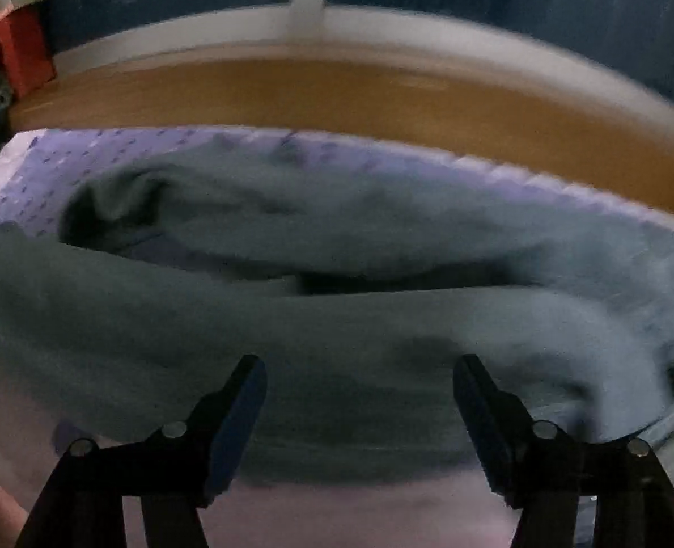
### How far does the spot at pixel (242, 242) lie from the point of view of this shot?
[A] 102.4 centimetres
[B] 61.2 centimetres
[C] 21.9 centimetres
[D] 36.6 centimetres
[C]

### Now determine: the spot at pixel (441, 542) or the spot at pixel (434, 120), which is farther from the camera?
[A] the spot at pixel (441, 542)
[B] the spot at pixel (434, 120)
[B]

### Estimate how far from the lens the spot at pixel (531, 25) is.
[A] 28.5 centimetres
[B] 62.4 centimetres
[A]

